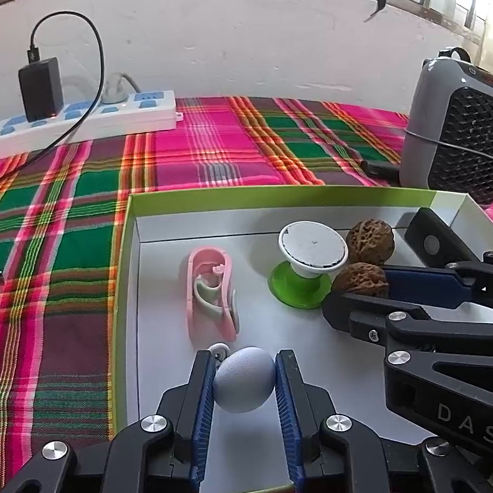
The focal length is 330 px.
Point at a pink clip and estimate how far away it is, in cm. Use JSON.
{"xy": [216, 298], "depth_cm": 14.7}
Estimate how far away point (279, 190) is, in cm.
17.9
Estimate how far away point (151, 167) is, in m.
0.25
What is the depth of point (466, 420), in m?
0.06
